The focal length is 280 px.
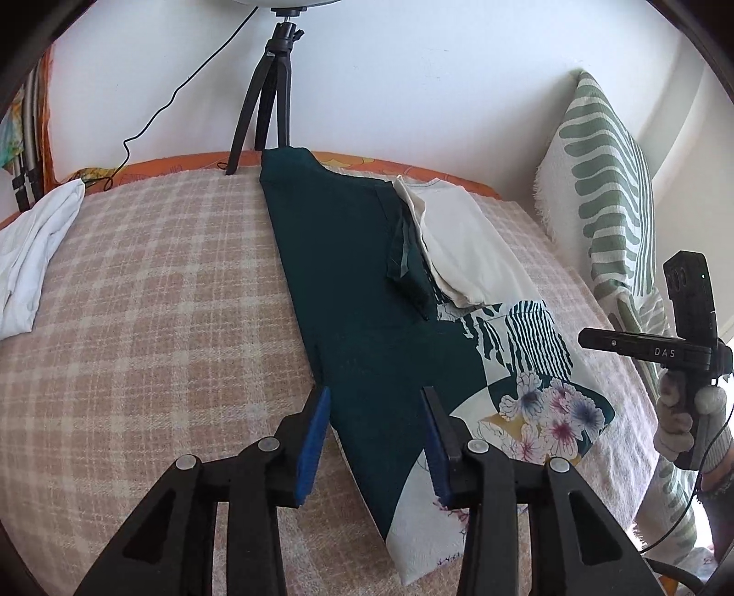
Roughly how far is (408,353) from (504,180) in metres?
0.584

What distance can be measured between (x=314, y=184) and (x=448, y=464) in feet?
0.980

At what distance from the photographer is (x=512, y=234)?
0.398 meters

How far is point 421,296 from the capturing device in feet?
0.706

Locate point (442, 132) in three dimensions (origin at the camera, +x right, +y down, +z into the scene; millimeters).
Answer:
(132, -335, 421)

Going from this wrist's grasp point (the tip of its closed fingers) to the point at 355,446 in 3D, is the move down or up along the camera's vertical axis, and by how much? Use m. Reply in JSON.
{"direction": "down", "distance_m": 0.034}

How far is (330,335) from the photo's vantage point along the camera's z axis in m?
0.182

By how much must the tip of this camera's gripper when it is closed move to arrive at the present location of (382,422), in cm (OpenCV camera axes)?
(0.8, 2.5, 2.4)

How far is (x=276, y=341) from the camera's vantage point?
17.4 centimetres

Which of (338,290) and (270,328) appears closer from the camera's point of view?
(270,328)

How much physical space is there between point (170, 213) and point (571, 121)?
0.700m

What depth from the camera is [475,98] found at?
1.201ft

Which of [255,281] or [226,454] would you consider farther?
[255,281]

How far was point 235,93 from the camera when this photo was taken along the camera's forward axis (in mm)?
261

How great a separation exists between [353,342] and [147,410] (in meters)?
0.140

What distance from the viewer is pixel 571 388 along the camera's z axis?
0.699 ft

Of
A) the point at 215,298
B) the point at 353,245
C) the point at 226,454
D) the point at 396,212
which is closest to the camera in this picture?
the point at 226,454

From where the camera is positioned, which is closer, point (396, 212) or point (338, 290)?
point (338, 290)

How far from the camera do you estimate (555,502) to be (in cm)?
4.8

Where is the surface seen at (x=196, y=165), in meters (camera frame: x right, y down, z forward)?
(-0.232, -0.205, 0.287)

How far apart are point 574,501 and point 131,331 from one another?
240 mm

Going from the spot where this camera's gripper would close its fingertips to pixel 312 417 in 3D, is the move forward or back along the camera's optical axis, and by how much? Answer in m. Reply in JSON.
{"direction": "back", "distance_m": 0.038}

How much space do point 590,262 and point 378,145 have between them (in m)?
0.461

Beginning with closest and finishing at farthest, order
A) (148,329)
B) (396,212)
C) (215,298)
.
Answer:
(148,329)
(215,298)
(396,212)

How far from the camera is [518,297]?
0.282 metres

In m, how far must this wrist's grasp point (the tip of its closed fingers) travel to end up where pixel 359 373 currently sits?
0.041

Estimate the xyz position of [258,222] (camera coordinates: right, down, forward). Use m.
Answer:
(-0.103, -0.089, 0.238)
